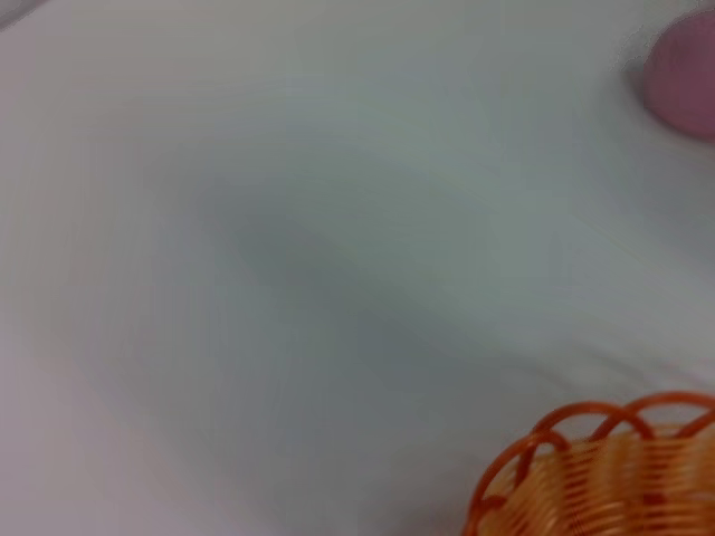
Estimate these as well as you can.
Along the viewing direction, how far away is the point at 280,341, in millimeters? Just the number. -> 251
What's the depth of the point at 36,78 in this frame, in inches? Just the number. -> 12.2
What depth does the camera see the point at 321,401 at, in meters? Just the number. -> 0.240
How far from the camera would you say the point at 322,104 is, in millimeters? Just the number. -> 315
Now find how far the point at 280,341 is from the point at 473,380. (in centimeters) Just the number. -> 7.2
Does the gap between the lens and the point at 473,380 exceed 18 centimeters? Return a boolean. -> True
